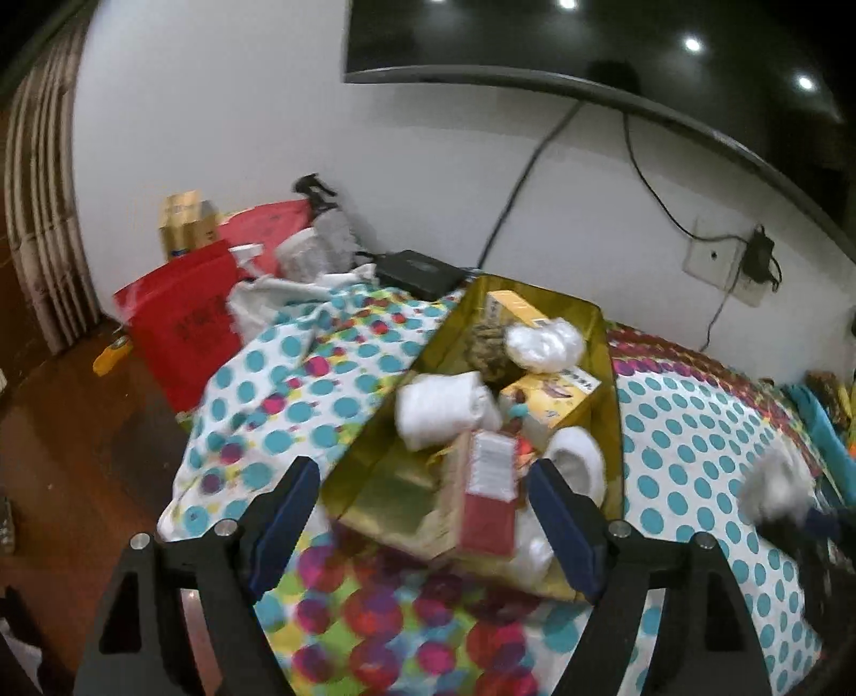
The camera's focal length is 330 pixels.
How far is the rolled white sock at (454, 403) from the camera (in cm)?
21.3
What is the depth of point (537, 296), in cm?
37.3
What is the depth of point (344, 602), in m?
0.145
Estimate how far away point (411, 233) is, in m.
0.499
